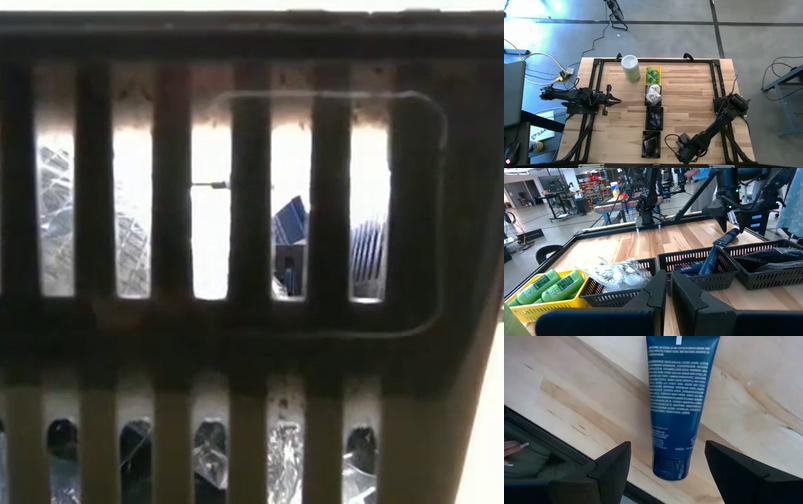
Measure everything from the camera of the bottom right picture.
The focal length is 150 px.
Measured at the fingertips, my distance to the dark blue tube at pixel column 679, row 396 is 36mm.
